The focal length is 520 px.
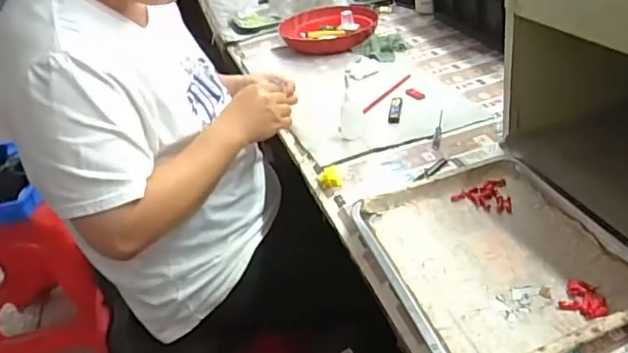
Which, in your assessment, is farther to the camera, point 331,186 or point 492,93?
point 492,93

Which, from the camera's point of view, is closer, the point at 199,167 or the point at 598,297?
the point at 598,297

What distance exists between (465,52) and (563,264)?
0.667 metres

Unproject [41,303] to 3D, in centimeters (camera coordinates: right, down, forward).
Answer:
(-81.9, 39.1, 177.0)

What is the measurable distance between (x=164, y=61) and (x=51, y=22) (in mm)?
175

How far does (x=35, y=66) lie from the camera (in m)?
0.660

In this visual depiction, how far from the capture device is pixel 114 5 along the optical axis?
799mm

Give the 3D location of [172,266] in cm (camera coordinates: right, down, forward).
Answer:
(-21.2, 13.9, 85.3)

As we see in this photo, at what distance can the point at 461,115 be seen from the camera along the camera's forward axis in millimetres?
865

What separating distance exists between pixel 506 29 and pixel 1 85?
0.628m

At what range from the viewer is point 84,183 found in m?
0.678

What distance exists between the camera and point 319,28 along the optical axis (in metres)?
1.269

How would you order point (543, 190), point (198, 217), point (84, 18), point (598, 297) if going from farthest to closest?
point (198, 217) > point (84, 18) > point (543, 190) > point (598, 297)

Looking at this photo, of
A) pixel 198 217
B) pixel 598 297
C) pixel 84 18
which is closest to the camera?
pixel 598 297

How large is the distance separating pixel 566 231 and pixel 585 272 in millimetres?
66

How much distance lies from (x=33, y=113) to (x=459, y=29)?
913mm

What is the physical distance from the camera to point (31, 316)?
1736 mm

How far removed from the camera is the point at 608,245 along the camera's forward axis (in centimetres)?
54.3

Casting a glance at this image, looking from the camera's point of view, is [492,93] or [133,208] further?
[492,93]

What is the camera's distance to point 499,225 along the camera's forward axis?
62.1 centimetres

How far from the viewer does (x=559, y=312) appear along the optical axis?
1.611ft

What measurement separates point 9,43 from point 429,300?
0.578 meters

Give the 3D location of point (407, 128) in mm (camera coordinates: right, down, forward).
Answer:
(159, -81, 856)
